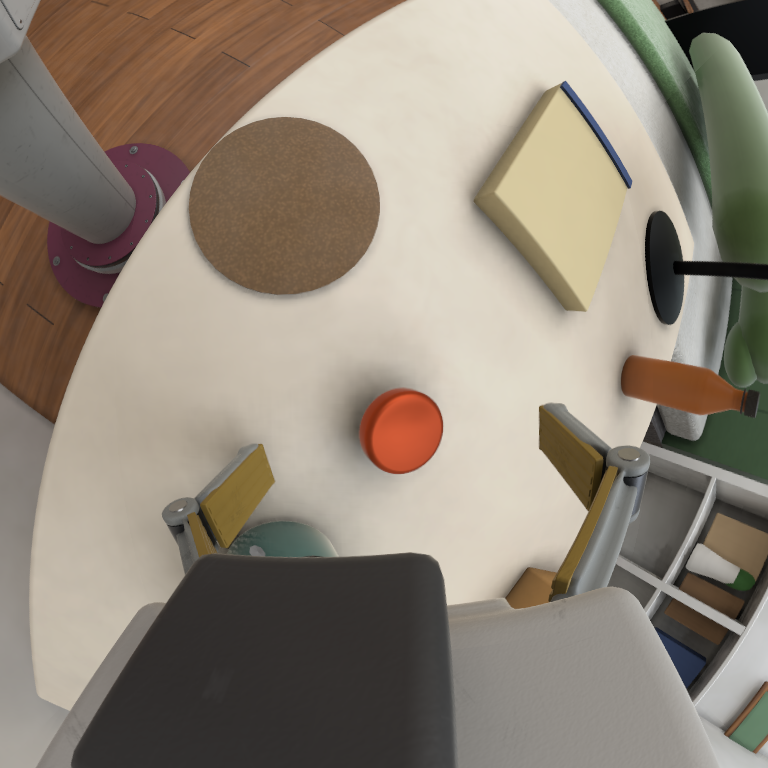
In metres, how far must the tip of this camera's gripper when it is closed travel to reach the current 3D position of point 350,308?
0.090

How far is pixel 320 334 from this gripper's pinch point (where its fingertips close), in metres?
0.082

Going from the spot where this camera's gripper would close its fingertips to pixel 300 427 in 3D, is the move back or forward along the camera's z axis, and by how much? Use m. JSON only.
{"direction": "forward", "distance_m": 0.036}

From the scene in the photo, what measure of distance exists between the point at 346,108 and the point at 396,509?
0.289 meters

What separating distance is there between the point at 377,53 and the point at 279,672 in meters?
0.309

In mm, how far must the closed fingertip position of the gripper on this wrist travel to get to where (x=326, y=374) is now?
68

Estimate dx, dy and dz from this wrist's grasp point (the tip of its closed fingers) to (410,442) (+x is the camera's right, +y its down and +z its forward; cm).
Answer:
(0.8, 0.2, 2.8)

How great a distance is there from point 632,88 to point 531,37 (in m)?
0.873

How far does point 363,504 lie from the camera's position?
23.4 centimetres

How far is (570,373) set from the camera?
305mm

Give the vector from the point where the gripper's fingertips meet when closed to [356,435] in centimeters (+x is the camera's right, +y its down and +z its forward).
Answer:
(-2.6, 0.1, 5.2)

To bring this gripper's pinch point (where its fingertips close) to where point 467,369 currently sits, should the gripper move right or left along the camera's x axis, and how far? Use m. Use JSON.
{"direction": "right", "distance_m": 0.054}

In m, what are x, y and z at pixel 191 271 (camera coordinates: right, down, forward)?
(-0.107, -0.062, 0.162)

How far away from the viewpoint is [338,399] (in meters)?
0.212

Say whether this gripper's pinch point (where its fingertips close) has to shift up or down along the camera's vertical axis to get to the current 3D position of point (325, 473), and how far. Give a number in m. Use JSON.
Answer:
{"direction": "down", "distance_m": 0.027}

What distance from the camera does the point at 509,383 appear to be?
0.886 feet

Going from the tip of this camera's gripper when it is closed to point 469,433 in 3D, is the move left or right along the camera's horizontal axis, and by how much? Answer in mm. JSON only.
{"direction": "right", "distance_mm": 60}

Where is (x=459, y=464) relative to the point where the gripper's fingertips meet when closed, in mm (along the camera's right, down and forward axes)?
(53, 32, 94)

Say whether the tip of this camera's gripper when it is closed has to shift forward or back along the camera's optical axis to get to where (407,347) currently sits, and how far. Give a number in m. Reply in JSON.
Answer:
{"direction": "forward", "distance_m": 0.056}

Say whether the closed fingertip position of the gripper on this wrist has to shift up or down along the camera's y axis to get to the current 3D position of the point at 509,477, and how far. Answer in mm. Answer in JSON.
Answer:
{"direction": "down", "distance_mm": 54}
